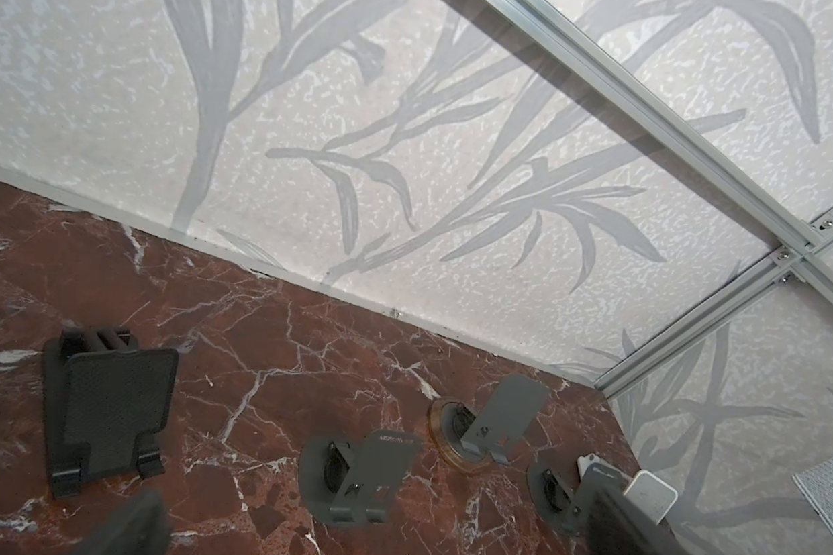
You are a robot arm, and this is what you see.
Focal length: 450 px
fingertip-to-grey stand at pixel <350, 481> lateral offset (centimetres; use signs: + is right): -2.0
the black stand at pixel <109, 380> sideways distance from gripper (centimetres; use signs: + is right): -17.7
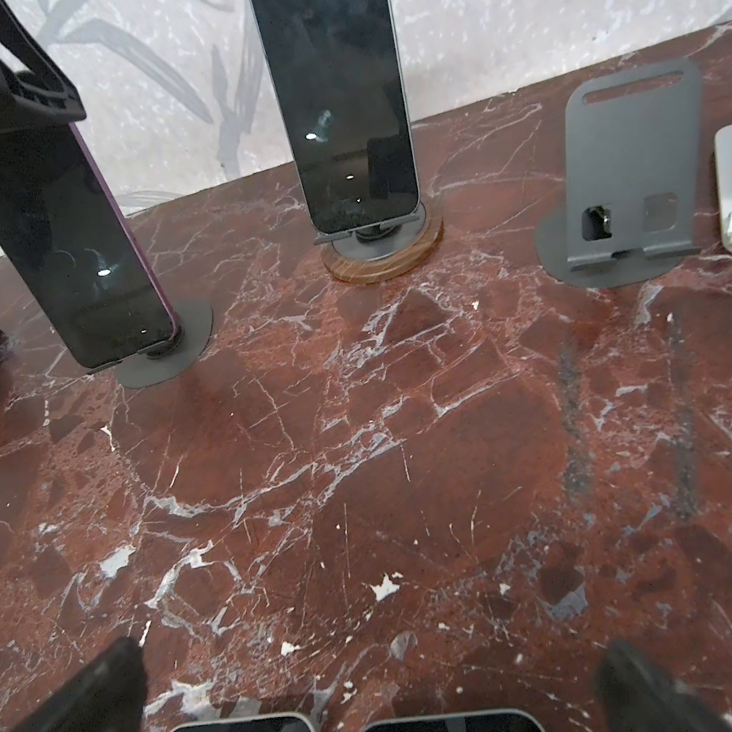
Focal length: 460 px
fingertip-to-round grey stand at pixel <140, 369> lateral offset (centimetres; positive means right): -16.4
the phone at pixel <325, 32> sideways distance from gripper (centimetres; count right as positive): -1.7
